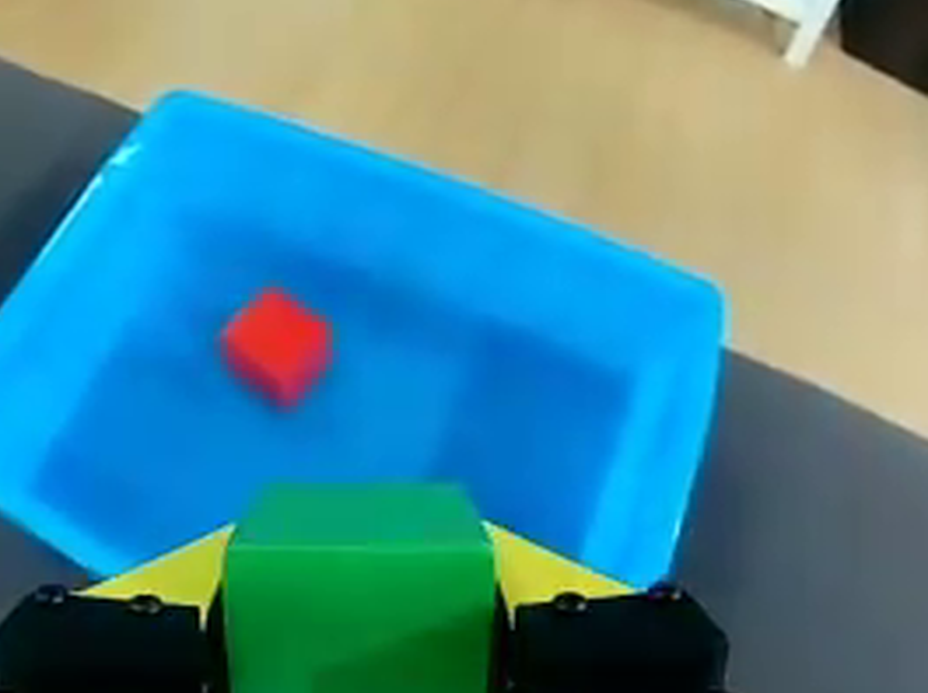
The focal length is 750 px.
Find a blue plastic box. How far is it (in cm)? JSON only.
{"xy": [530, 362], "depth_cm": 30.2}
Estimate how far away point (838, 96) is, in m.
1.443
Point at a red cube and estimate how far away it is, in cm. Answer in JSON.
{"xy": [271, 344], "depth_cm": 27.1}
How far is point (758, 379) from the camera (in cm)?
30.4
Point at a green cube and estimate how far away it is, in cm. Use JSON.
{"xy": [358, 589], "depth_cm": 9.2}
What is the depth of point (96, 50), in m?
1.437
